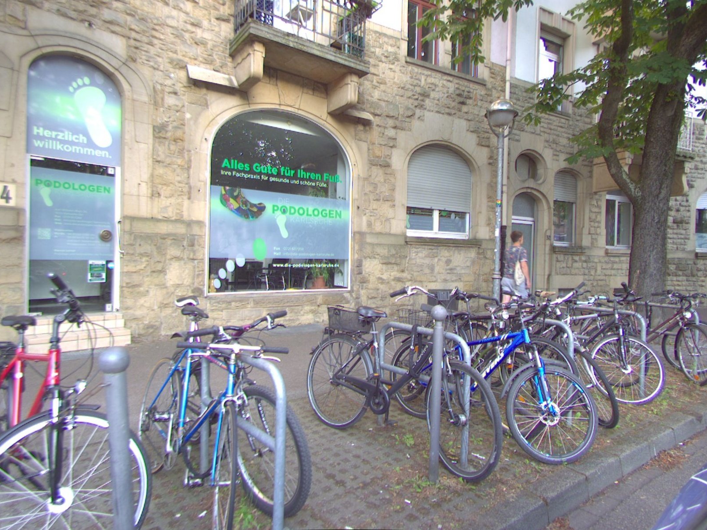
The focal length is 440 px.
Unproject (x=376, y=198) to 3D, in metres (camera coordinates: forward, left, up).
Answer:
(8.82, -0.47, 1.29)

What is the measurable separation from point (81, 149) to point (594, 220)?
12075 millimetres

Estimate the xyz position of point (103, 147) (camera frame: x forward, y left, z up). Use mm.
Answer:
(6073, 3476, 1569)

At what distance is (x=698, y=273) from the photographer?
43.6ft

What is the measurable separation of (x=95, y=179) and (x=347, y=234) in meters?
4.27

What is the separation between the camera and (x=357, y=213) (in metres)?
8.59

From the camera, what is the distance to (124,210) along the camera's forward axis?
6.14m

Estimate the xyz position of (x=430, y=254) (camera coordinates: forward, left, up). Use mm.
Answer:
(9463, -1661, 218)

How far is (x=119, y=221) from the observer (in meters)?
6.23

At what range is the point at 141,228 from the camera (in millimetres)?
6231

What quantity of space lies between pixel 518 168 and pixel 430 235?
145 inches

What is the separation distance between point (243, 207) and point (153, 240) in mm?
1521

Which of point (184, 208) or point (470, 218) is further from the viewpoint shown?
point (470, 218)

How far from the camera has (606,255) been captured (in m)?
12.3

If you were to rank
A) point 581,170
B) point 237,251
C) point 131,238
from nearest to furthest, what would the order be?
point 131,238 < point 237,251 < point 581,170

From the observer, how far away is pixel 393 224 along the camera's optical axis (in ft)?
29.8

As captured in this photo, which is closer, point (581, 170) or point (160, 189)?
point (160, 189)

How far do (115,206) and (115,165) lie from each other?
0.57m

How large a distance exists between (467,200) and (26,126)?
834cm

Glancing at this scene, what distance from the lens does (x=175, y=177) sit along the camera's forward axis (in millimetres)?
6571

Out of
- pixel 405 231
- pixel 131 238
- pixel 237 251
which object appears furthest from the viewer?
pixel 405 231

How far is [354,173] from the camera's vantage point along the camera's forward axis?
8.55m

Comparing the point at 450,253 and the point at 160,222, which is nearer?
the point at 160,222
